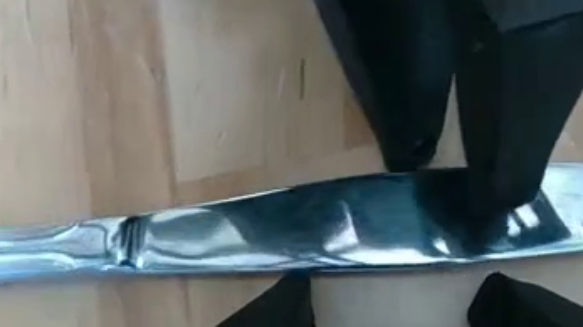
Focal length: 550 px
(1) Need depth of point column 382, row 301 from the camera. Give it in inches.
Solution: 4.1 inches
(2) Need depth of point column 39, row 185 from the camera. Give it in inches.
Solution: 4.5 inches
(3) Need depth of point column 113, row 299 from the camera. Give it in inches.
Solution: 4.2 inches
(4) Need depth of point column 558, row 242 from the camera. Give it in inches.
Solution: 3.9 inches
